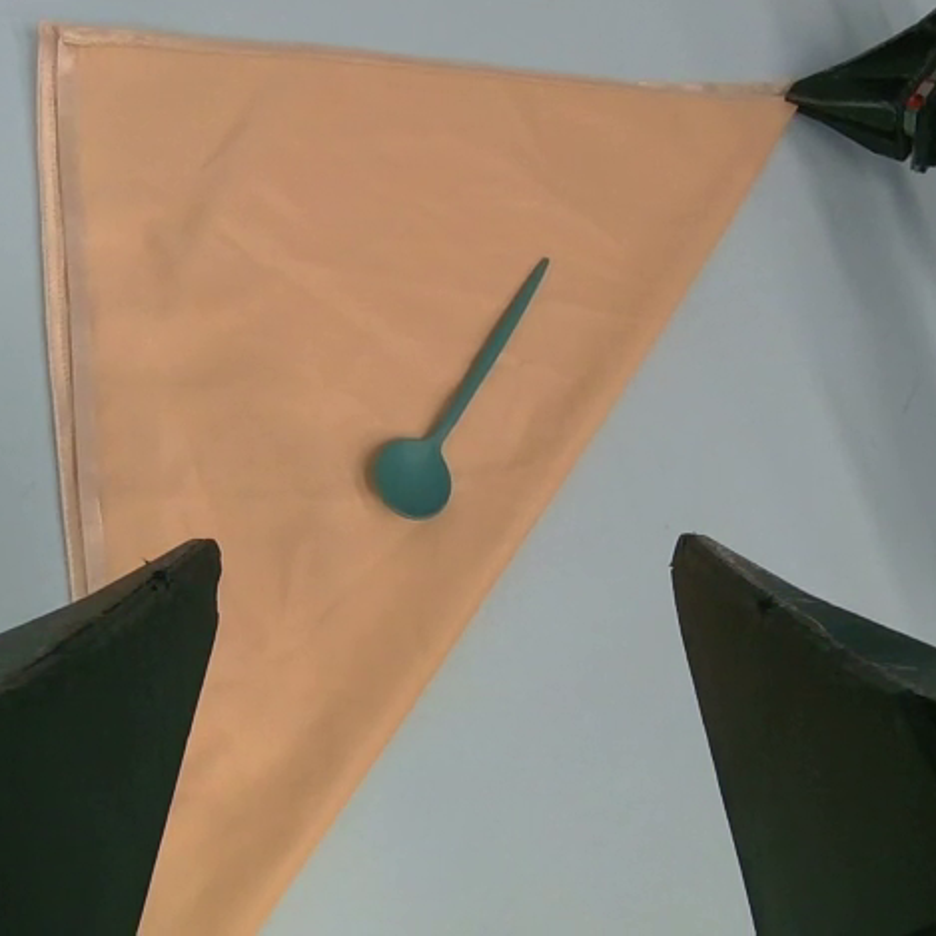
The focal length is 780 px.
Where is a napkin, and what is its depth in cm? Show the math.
Pixel: (268, 236)
Edges: (352, 795), (416, 63)
Size in pixels = sqrt((416 - 352)^2 + (795 - 63)^2) = 735 px
Real size ≈ 39.0 cm
Depth = focal length * real size / size in pixels = 780 * 39.0 / 735 = 41.4 cm
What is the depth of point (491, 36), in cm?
46.4
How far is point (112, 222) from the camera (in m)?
0.368
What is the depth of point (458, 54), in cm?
45.3
